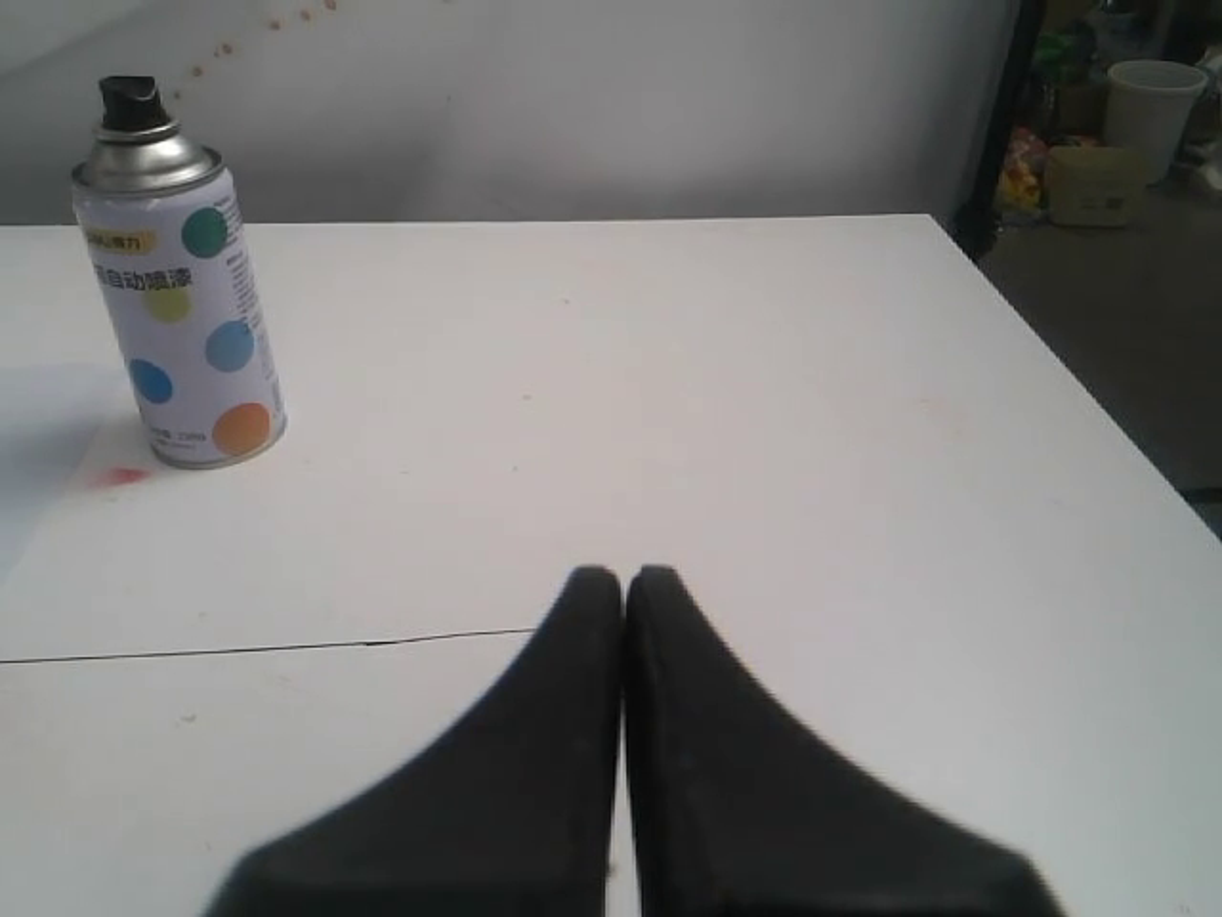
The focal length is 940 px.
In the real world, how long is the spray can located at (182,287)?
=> 17.1 cm.
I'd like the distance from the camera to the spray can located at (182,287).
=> 38.8 cm.
